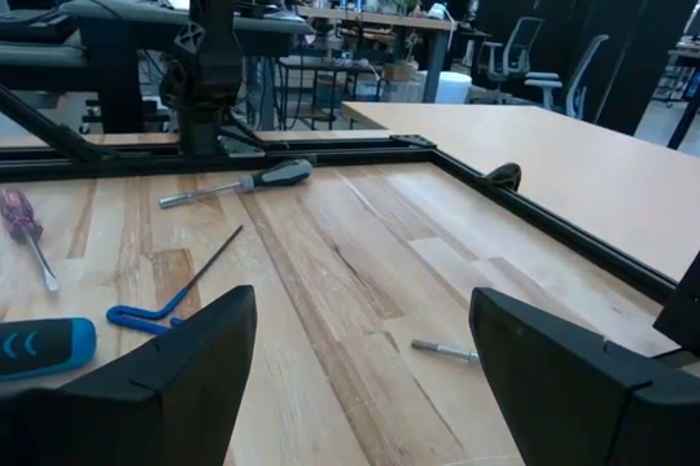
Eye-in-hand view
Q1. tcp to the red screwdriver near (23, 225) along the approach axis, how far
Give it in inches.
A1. approx. 10.8 inches

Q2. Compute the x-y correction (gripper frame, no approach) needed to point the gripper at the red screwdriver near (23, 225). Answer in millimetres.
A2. left: 298 millimetres, then down: 74 millimetres

